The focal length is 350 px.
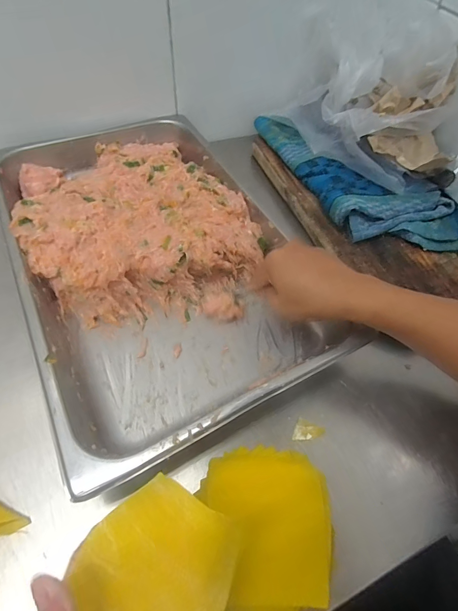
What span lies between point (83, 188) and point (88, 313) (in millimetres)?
183

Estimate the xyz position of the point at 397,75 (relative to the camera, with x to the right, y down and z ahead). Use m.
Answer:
(0.255, -0.348, 0.505)

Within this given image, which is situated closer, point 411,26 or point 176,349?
point 176,349

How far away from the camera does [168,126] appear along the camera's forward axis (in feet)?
2.01

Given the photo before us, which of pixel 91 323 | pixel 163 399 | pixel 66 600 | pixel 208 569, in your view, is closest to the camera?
pixel 66 600

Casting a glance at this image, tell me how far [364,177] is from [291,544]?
47.3cm

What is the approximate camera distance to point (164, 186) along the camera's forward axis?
51.4 cm

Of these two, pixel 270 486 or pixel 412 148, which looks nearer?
pixel 270 486

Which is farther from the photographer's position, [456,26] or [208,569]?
[456,26]

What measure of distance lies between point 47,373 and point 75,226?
18.6cm

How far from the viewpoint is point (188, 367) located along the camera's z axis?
0.40m

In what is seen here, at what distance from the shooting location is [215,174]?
546 millimetres

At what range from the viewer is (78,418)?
322 mm

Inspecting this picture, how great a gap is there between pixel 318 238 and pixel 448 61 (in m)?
0.29

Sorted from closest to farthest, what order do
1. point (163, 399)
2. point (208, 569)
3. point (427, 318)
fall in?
point (208, 569)
point (427, 318)
point (163, 399)

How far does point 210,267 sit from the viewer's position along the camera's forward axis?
1.432ft

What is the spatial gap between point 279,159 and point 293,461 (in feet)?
1.57

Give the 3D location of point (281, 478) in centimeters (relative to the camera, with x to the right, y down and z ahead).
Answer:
(4.7, 15.4, 31.3)

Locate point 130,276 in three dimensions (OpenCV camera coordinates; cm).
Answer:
(-12.1, -3.6, 43.6)

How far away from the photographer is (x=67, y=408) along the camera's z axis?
1.047 feet

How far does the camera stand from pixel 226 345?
1.380 ft

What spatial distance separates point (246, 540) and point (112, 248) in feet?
1.07

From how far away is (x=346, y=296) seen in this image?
1.022 ft
